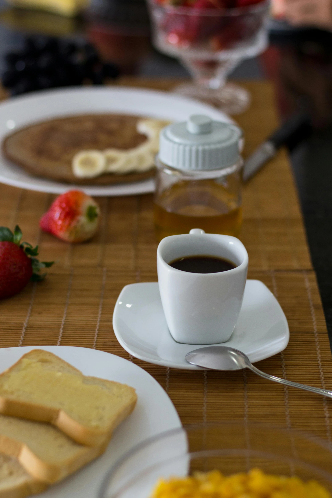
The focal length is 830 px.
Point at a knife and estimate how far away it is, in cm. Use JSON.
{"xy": [276, 142], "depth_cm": 83.3}
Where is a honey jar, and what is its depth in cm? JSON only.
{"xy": [198, 178], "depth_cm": 66.1}
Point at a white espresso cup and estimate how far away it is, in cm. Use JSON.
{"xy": [201, 291], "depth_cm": 52.9}
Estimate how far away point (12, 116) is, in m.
0.845
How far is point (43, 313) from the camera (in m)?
0.595
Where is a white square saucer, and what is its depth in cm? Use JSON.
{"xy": [170, 353], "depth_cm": 54.0}
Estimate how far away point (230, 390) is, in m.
0.534
